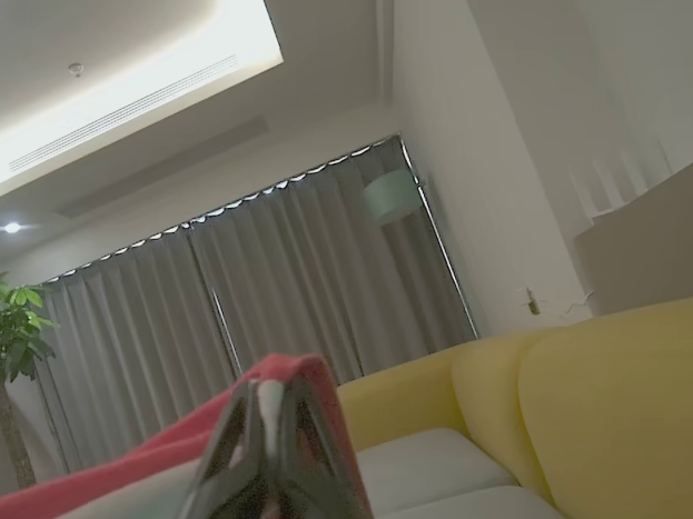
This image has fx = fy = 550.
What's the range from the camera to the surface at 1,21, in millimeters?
~2202 mm
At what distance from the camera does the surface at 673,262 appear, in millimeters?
~1173 mm
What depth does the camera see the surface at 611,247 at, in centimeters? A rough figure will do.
~142 cm
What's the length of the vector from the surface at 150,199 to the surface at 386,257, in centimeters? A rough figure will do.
~169 cm
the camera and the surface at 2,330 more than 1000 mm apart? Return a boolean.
true
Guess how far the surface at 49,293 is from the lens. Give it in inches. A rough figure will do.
~149 in
